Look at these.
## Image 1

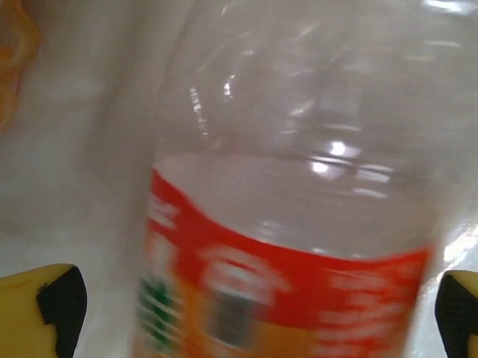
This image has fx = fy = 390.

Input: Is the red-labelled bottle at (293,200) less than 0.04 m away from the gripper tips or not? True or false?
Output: true
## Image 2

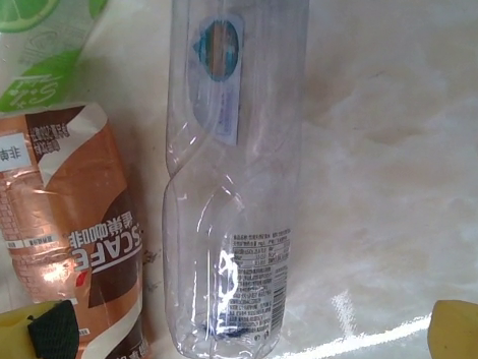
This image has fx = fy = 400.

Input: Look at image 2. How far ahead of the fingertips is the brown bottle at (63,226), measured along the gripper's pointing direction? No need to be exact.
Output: Approx. 0.07 m.
